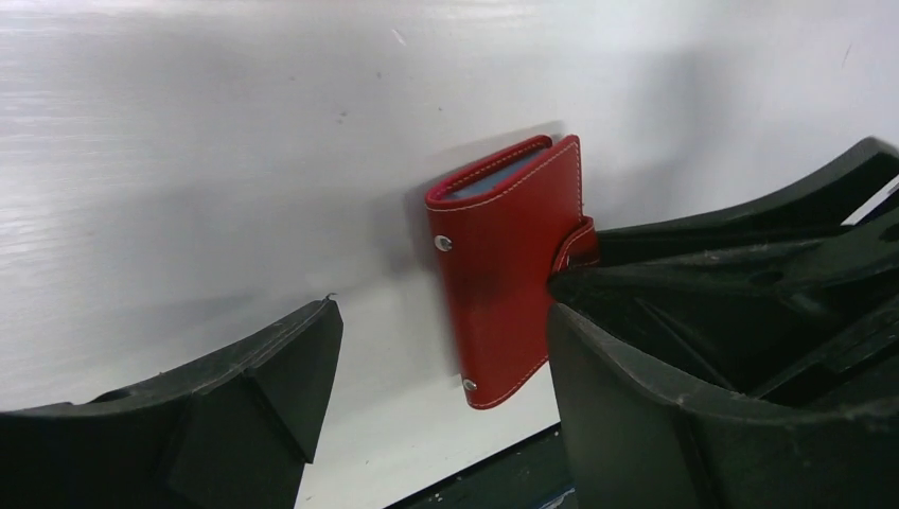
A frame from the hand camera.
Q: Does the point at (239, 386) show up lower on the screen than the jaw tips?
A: yes
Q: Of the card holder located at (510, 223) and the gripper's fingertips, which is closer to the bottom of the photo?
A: the gripper's fingertips
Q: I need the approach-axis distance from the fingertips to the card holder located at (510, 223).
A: 3.9 cm
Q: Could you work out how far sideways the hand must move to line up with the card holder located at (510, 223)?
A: 2.5 cm to the right
